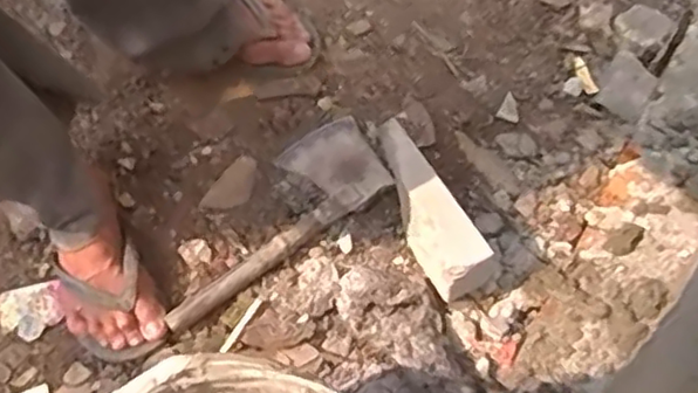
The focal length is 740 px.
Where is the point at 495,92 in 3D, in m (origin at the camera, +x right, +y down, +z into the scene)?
(0.182, -0.128, 0.910)

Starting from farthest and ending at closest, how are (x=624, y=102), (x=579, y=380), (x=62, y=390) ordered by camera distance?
1. (x=624, y=102)
2. (x=62, y=390)
3. (x=579, y=380)

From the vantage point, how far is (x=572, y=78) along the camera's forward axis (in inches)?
35.95

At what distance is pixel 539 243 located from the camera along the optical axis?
2.649ft

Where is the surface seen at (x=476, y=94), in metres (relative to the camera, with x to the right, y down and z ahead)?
(0.158, -0.127, 0.912)

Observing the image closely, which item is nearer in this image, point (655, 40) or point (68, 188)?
point (68, 188)

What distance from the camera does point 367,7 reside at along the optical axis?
0.963 metres

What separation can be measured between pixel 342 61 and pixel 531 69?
238mm

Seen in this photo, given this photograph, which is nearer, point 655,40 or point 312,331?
point 312,331

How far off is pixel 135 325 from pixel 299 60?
0.369m

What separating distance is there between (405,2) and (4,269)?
596mm

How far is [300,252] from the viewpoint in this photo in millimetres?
838

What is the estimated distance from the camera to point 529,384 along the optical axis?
2.369 ft

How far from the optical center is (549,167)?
0.859m

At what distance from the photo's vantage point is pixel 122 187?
877mm

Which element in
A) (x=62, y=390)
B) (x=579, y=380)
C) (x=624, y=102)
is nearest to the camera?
(x=579, y=380)

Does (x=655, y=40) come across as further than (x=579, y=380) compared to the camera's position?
Yes

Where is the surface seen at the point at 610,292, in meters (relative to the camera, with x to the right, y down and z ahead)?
(0.267, 0.098, 0.749)

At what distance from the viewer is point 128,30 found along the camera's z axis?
77.5 centimetres

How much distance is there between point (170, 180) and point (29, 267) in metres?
0.188

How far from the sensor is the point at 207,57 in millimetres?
887

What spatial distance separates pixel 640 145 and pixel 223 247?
1.600 feet

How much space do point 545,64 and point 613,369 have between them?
15.54 inches
